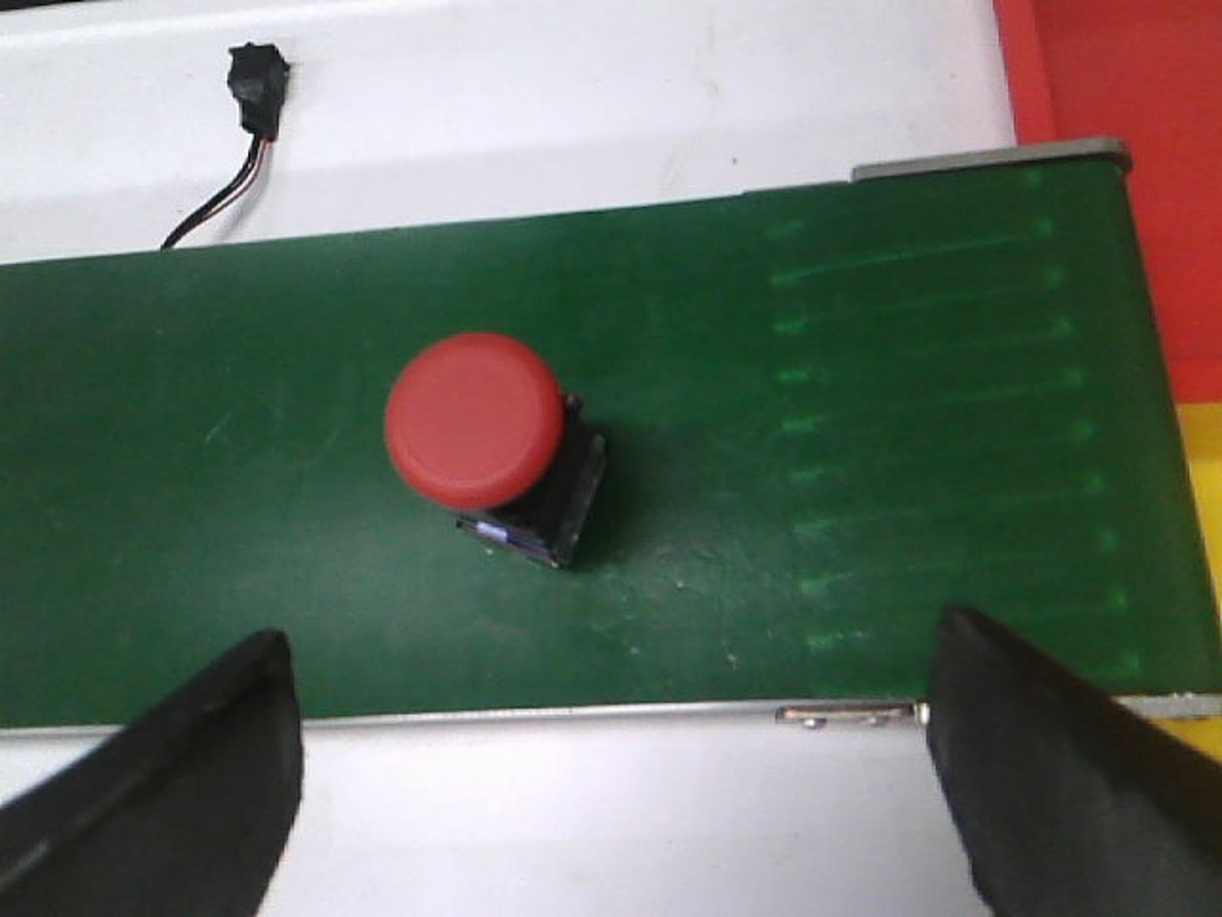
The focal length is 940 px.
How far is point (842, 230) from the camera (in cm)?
27.7
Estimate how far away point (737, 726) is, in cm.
30.7
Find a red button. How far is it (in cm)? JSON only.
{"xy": [478, 402], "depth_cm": 19.9}
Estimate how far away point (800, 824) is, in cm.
29.6
